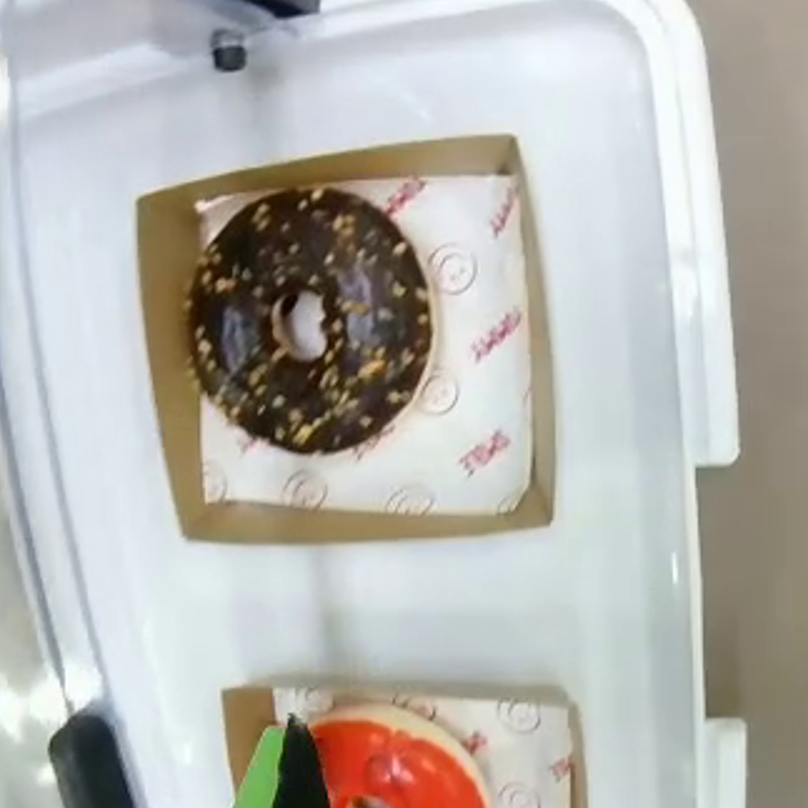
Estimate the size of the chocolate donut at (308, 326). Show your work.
True size ~ 9.2 cm
Opposite edges: (310, 191), (310, 454)
Apparent size = 454 - 191 = 263 px
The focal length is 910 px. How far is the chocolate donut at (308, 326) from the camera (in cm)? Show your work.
Depth = focal length * true size / apparent size = 910 * 9.2 / 263 = 31.8 cm
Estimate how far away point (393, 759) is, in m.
0.335
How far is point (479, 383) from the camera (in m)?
0.327
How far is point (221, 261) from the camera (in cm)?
30.9
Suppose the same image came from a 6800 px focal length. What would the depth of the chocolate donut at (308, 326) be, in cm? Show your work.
Depth = focal length * true size / apparent size = 6800 * 9.2 / 263 = 237.9 cm
